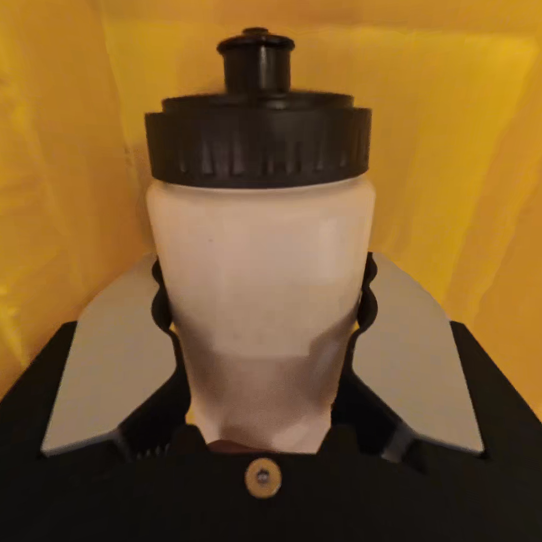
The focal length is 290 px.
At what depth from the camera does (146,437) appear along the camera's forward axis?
2.56 inches

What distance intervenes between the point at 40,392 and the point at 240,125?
74 mm

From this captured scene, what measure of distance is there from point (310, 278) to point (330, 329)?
0.92 inches

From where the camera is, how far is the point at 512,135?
0.424ft

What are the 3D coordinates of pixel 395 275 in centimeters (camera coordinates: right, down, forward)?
(4.4, 0.2, 10.6)

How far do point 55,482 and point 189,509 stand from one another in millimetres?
26

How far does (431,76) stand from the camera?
11.8cm

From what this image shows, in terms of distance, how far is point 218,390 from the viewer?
10.5 centimetres

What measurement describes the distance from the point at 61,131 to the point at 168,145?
44 millimetres

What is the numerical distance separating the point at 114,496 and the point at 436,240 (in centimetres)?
16.0

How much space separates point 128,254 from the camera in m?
0.132

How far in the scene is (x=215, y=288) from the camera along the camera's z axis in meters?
0.082

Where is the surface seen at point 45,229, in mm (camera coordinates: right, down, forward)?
(-65, -12, 84)

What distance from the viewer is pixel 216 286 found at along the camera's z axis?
82 mm

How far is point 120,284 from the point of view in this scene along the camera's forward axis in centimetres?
10.0

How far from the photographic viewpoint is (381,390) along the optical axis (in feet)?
0.221

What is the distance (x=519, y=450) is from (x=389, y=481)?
29mm

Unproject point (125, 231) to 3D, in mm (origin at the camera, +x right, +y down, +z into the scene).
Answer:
(-64, -17, 128)
